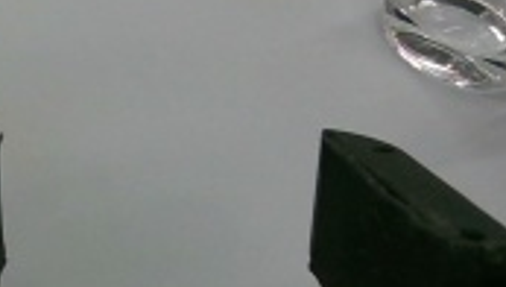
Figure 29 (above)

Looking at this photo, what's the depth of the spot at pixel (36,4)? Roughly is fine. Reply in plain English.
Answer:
The range from the camera to the spot at pixel (36,4) is 10 in.
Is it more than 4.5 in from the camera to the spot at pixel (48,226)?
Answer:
yes
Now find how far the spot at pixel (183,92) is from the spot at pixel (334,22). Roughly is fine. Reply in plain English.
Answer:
The spot at pixel (334,22) and the spot at pixel (183,92) are 3 in apart.
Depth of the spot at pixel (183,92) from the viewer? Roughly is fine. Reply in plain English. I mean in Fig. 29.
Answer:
The range from the camera to the spot at pixel (183,92) is 9 in.
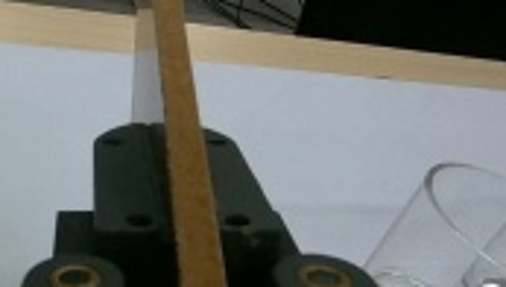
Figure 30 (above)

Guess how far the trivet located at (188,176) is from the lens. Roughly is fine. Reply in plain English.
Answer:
From the viewpoint of this photo, the trivet located at (188,176) is 3 in away.
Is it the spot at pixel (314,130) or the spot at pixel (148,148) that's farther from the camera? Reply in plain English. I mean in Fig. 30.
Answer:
Between the spot at pixel (148,148) and the spot at pixel (314,130), the one that lies farther from the camera is the spot at pixel (314,130).
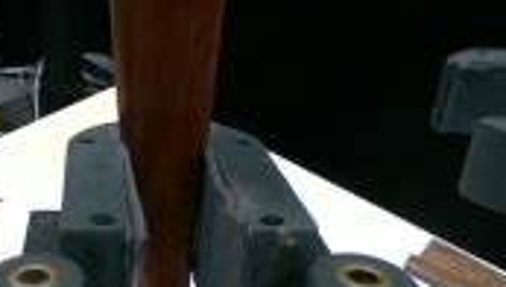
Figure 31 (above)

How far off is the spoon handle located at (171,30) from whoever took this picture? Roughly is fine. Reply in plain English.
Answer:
The spoon handle located at (171,30) has a depth from the camera of 3 in.
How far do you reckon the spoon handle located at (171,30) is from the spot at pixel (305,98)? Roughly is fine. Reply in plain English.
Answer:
The distance separating the spoon handle located at (171,30) and the spot at pixel (305,98) is roughly 48 in.
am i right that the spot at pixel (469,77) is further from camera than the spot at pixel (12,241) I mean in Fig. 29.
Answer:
yes
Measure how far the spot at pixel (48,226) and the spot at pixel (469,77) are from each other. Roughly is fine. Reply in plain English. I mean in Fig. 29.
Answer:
The 3D distance between the spot at pixel (48,226) and the spot at pixel (469,77) comes to 7 in.
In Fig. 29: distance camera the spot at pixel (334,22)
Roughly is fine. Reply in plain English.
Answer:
The spot at pixel (334,22) appears at a camera distance of 11 in.
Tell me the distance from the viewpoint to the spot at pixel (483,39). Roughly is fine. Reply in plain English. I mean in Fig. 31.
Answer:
The spot at pixel (483,39) is at a depth of 41 in.
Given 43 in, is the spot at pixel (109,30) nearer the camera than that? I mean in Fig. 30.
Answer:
yes
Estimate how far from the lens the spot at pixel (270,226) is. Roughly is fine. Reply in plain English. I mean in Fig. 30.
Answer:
Relative to the camera, the spot at pixel (270,226) sits at a depth of 3 in.
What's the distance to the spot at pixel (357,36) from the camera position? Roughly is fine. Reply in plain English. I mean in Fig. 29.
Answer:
The distance from the camera to the spot at pixel (357,36) comes out to 11 in.
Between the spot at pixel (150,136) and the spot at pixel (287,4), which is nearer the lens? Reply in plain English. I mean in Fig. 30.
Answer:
Looking at the spot at pixel (287,4) and the spot at pixel (150,136), what sits nearer the lens is the spot at pixel (150,136).
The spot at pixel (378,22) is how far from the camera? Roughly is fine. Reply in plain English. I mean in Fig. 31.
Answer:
Looking through the camera, the spot at pixel (378,22) is about 45 in away.
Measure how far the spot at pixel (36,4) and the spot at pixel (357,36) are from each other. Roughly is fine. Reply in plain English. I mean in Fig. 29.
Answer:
Measured point to point, the spot at pixel (36,4) and the spot at pixel (357,36) are 5 in apart.
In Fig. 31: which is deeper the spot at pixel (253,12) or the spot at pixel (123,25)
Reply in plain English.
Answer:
Of the spot at pixel (253,12) and the spot at pixel (123,25), the one farther from the camera is the spot at pixel (253,12).
